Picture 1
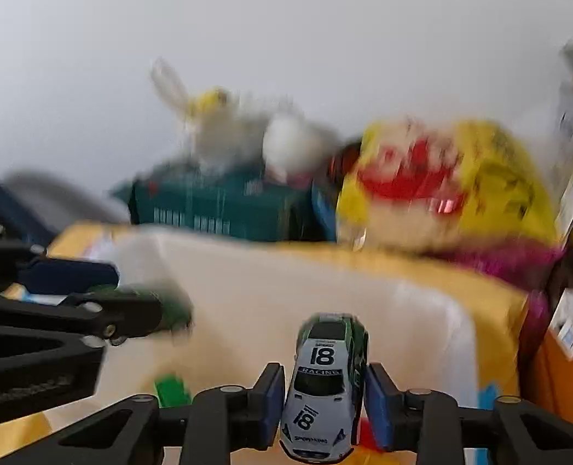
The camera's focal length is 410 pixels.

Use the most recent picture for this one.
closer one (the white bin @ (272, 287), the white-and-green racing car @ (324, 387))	the white-and-green racing car
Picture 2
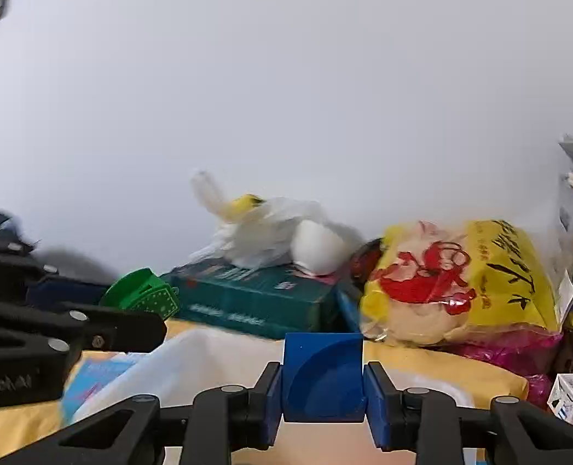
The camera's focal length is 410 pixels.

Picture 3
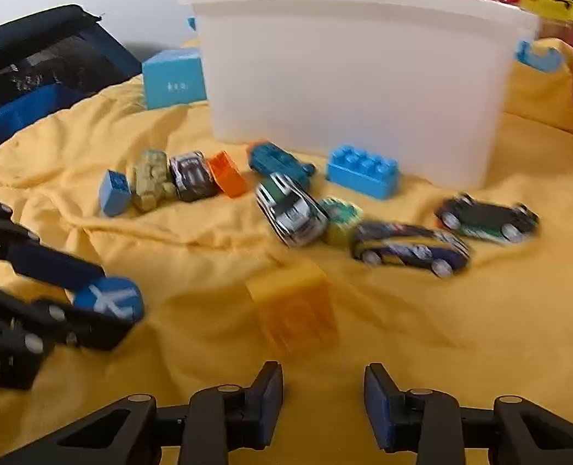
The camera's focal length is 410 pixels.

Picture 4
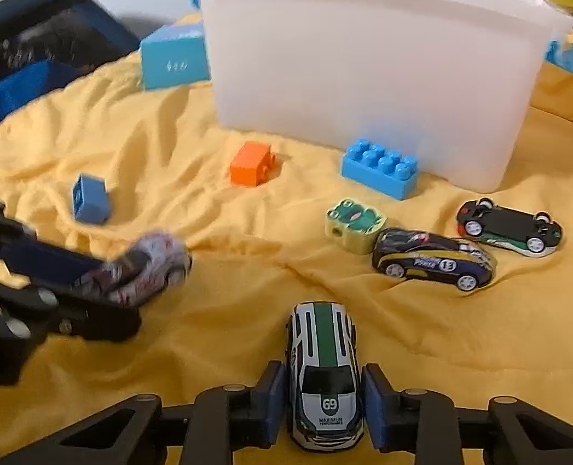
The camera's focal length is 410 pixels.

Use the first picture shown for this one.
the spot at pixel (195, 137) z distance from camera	56.0 centimetres
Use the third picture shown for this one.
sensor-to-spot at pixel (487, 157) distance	25.7 centimetres
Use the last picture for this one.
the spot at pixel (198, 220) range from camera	23.6 centimetres
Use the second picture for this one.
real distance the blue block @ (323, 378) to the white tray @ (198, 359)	26.9 centimetres
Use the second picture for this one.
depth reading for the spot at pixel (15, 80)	93.6 centimetres
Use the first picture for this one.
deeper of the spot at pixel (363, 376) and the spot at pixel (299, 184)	the spot at pixel (299, 184)
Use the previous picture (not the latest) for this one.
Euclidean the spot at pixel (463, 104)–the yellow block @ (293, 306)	17.6 centimetres
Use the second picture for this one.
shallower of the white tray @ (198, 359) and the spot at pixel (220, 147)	the white tray @ (198, 359)
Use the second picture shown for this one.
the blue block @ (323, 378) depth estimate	12.5 centimetres
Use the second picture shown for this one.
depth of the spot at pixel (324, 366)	12.6 centimetres
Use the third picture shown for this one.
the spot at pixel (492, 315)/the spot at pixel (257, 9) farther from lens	the spot at pixel (257, 9)
